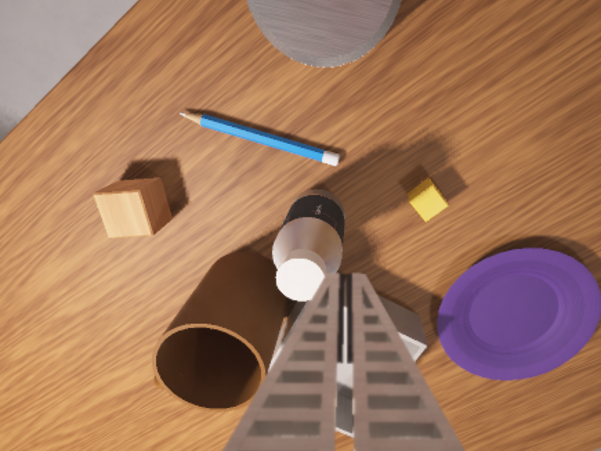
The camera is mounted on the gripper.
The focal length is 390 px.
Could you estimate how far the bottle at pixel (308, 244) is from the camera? about 25.1 cm
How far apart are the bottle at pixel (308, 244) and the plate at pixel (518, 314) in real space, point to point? about 23.2 cm
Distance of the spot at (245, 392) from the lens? about 30.1 cm
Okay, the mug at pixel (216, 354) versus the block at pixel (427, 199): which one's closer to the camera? the block
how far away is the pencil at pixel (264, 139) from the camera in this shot about 31.4 cm
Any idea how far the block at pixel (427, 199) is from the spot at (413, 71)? about 9.6 cm
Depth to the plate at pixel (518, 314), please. about 34.6 cm
